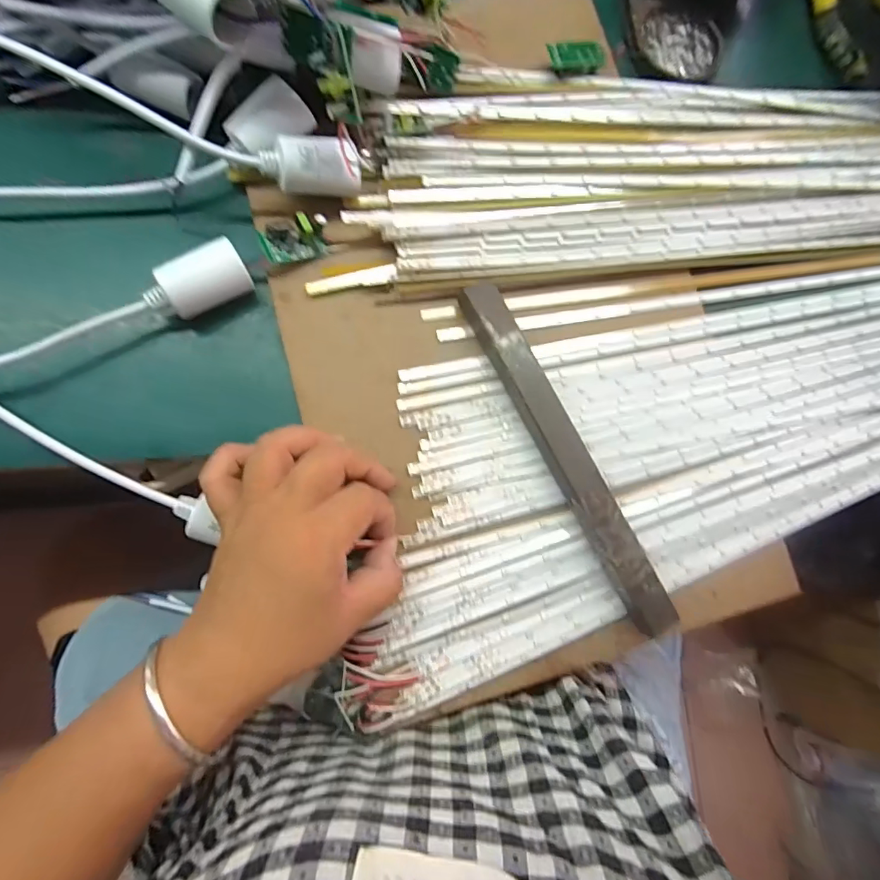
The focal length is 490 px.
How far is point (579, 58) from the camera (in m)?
0.321
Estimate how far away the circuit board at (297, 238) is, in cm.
27.9
